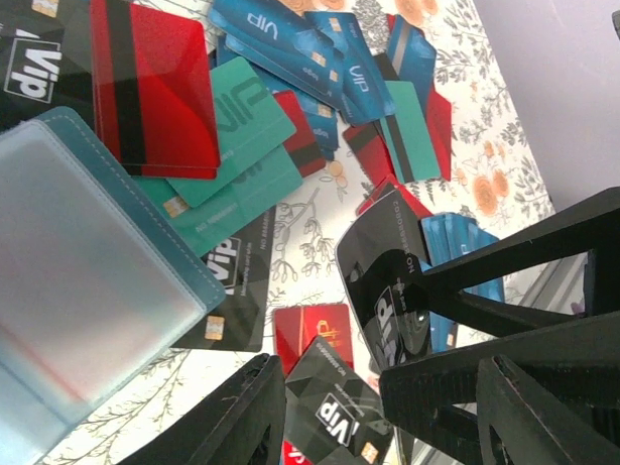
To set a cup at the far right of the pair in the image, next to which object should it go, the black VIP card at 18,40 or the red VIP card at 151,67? the red VIP card
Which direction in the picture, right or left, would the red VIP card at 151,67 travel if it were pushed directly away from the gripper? left
